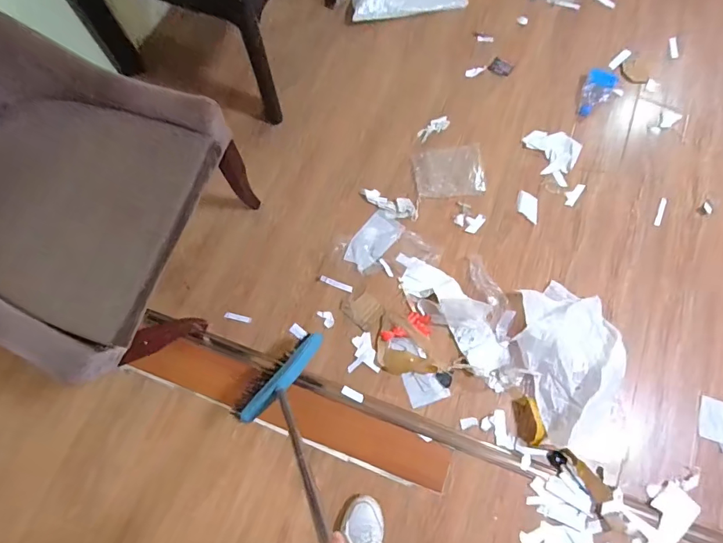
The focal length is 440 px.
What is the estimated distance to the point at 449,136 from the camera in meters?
1.378

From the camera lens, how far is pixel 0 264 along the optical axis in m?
0.889

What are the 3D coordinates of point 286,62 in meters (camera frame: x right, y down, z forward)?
(-0.239, -0.669, 1.433)

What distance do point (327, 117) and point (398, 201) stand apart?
36.6 cm

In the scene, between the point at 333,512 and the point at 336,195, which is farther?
the point at 336,195

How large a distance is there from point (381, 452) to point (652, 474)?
682 millimetres

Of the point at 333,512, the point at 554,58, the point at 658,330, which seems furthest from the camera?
the point at 554,58

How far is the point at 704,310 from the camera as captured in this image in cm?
120.0

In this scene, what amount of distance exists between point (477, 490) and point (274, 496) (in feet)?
1.633

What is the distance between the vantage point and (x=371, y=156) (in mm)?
1359

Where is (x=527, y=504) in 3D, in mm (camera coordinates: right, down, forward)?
(405, 569, 1049)

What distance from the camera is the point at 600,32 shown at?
1518mm

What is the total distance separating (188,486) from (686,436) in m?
1.276

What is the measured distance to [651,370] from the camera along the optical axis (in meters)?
1.152

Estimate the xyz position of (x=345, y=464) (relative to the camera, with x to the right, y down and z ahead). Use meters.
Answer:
(-0.038, 0.470, 1.065)

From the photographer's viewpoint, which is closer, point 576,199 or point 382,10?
point 576,199

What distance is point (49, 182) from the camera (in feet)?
3.005

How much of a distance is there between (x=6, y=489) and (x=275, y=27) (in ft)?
5.057

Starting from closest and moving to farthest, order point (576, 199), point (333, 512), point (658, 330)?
point (333, 512) → point (658, 330) → point (576, 199)

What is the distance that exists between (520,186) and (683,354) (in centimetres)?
63.9

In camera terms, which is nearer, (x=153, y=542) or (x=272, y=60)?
(x=153, y=542)

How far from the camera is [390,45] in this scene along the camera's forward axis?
4.973ft

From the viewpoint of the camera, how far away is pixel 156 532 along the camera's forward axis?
1085mm
